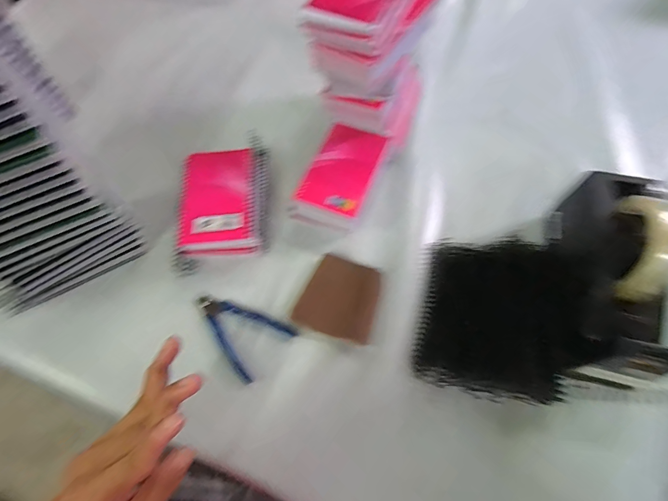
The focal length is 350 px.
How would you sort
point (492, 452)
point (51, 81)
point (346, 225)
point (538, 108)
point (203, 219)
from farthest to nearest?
1. point (538, 108)
2. point (51, 81)
3. point (346, 225)
4. point (203, 219)
5. point (492, 452)

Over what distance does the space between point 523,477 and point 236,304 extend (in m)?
0.34

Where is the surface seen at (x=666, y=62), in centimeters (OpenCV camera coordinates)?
(53.5, -30.2, 55.9)

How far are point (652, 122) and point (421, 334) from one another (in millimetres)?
505

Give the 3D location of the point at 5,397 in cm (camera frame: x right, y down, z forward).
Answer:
(-114.9, 51.3, 121.5)

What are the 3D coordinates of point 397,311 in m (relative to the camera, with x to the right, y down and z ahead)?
(0.070, 0.068, 0.385)

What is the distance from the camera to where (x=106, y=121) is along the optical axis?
528mm

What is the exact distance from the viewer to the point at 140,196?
1.542ft

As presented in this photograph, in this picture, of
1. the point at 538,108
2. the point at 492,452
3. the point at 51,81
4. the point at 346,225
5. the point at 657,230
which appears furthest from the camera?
the point at 538,108

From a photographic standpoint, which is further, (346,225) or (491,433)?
(346,225)

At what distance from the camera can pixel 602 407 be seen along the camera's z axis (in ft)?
1.10

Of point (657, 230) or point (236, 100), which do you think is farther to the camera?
point (236, 100)

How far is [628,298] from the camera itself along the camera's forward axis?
1.030 feet

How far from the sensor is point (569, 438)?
0.33 m

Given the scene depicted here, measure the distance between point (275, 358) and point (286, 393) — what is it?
0.121ft

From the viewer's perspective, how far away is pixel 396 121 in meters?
0.46

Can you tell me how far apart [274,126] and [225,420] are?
38.7 centimetres

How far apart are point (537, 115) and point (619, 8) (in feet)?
0.88

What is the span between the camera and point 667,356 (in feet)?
0.92

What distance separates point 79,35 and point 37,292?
1.874 ft

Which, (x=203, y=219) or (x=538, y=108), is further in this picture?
(x=538, y=108)

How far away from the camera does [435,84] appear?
23.08 inches

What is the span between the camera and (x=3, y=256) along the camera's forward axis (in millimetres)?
323
